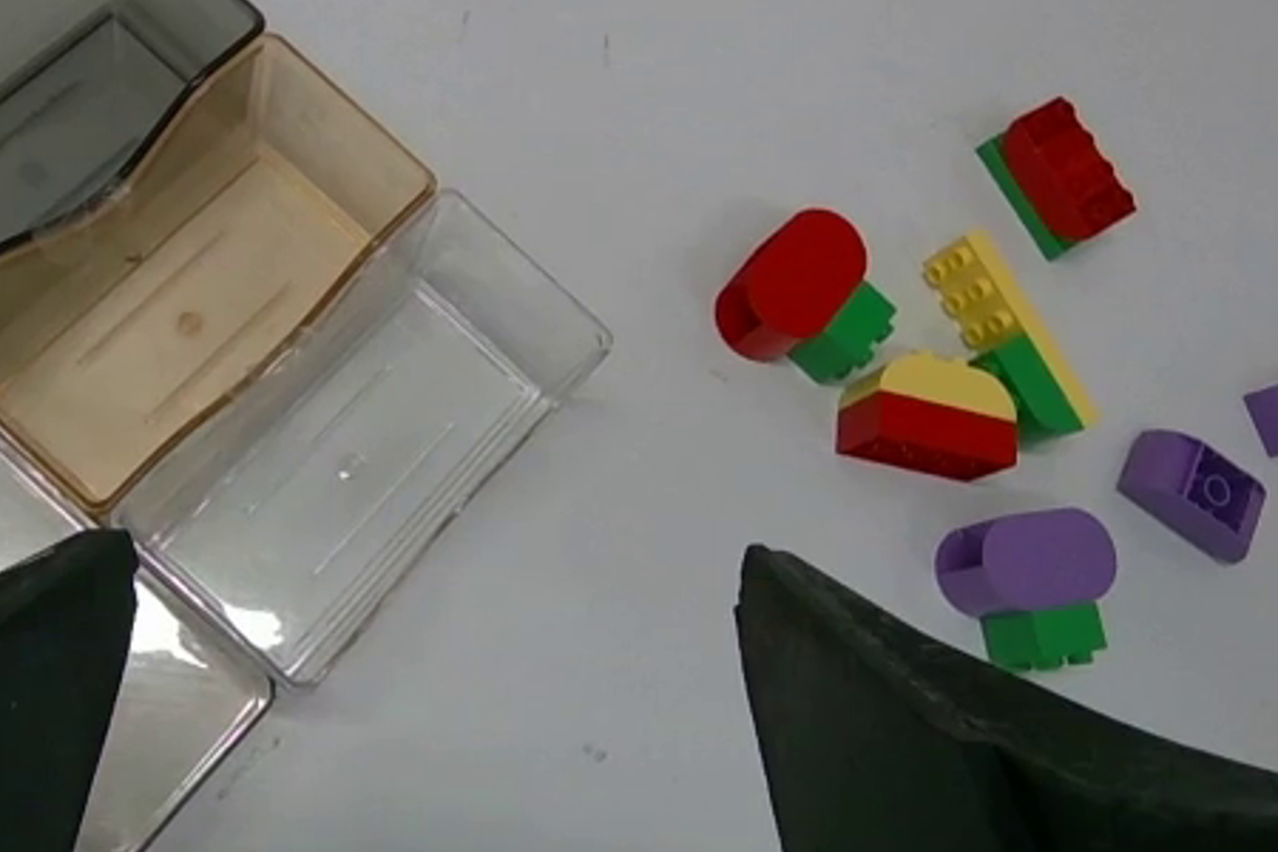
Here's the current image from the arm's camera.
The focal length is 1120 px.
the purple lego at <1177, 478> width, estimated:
37 mm.
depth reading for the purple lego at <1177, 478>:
477 mm.
